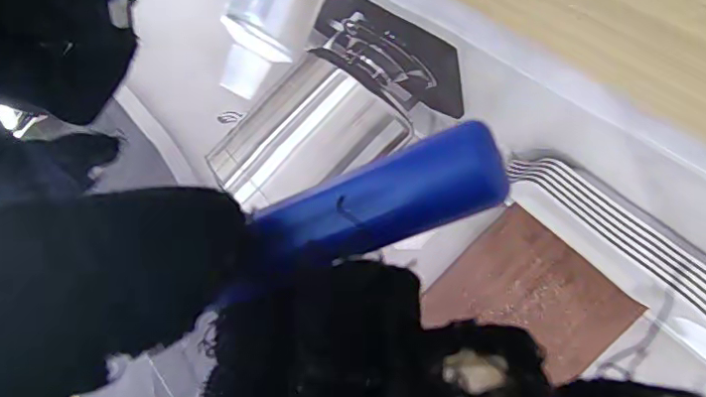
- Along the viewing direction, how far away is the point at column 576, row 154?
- Approx. 0.556 metres.
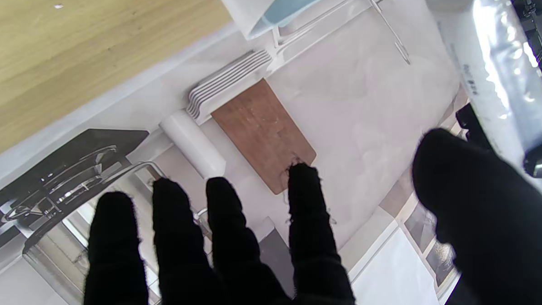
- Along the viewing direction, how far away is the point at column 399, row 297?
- Approx. 0.707 metres.
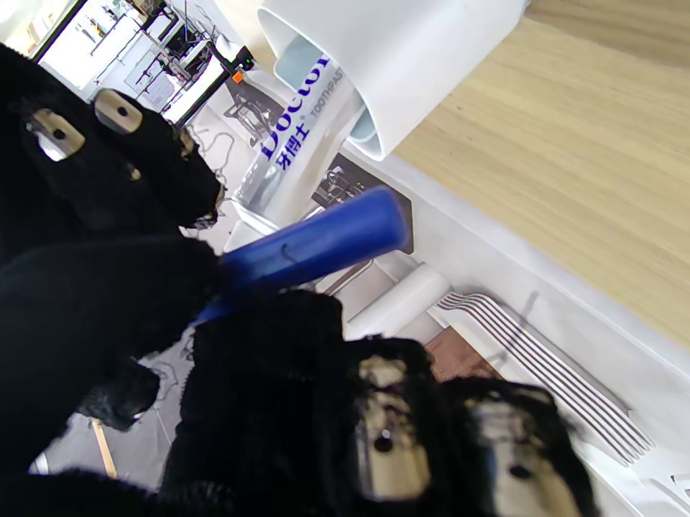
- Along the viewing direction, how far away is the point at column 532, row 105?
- Approx. 0.297 metres.
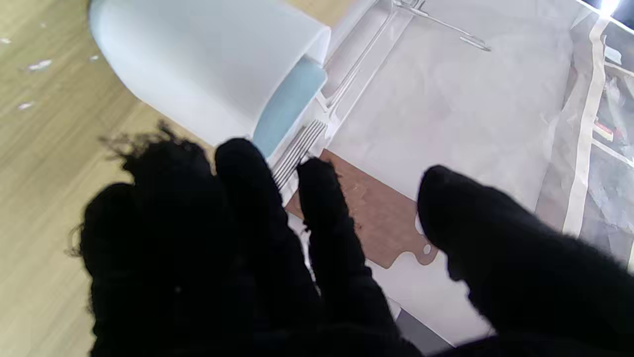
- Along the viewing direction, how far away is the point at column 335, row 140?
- Approx. 0.618 metres.
